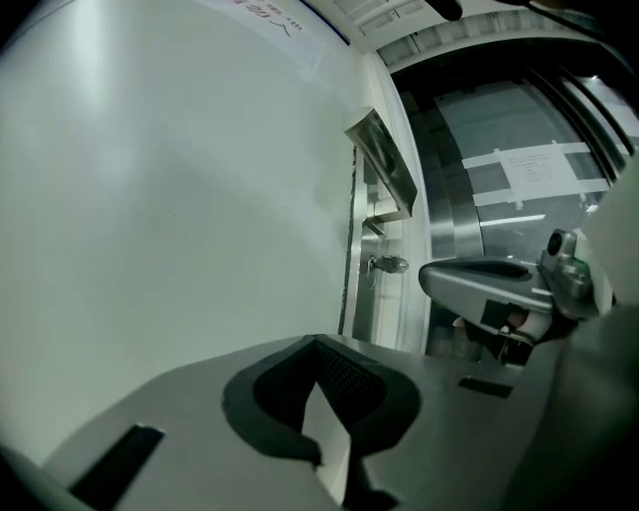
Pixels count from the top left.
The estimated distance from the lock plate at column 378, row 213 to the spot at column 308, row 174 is 10 cm.
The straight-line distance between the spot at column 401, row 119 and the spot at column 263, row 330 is 55 cm.
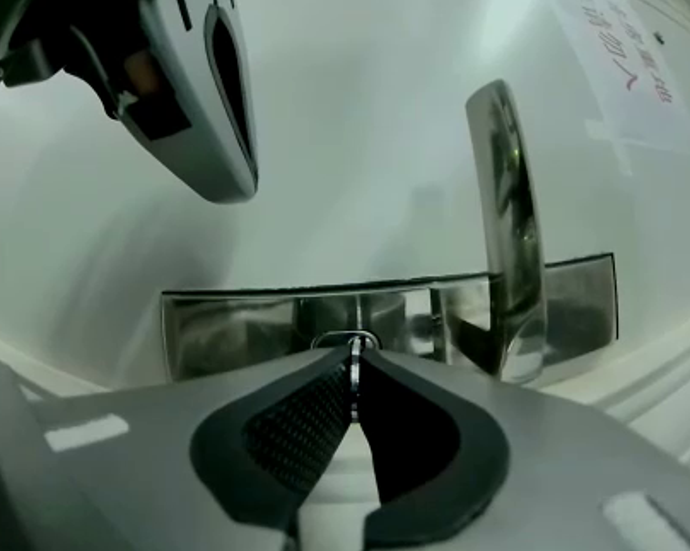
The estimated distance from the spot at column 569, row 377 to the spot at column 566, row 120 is 20 cm.
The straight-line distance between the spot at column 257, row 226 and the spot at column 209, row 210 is 4 cm.
